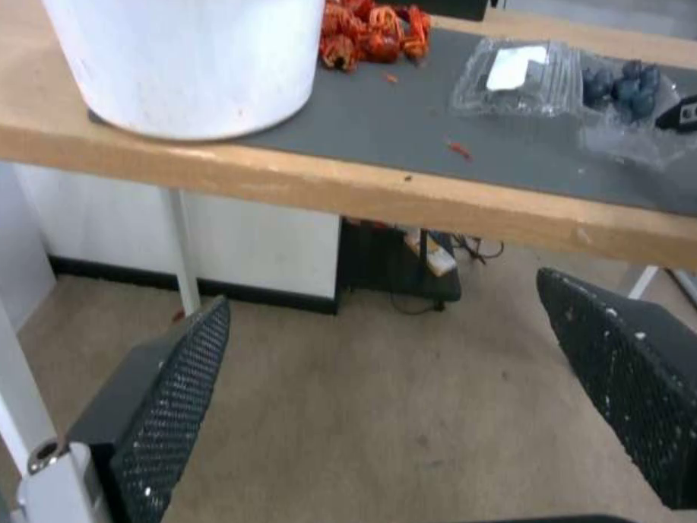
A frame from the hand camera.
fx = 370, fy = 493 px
* **depth offset pixel column 273, row 299 relative to pixel column 504, row 459:** 9 inches
* **camera-to-pixel column 198, row 231 distance:** 44 inches
* **range to pixel column 372, row 293:** 52 inches
